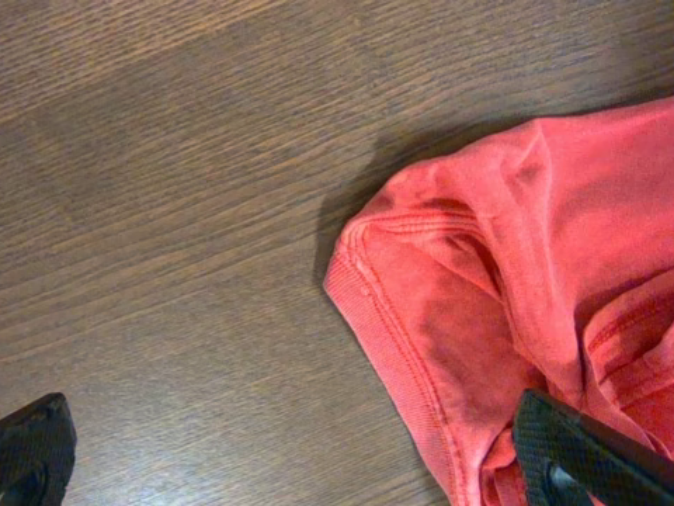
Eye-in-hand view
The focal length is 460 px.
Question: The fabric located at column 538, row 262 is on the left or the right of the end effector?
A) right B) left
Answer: A) right

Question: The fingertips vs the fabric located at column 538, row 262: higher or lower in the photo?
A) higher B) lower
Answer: B) lower

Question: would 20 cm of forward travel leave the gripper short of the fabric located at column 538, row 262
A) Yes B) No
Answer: B) No

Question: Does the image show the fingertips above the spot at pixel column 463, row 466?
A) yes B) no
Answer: A) yes

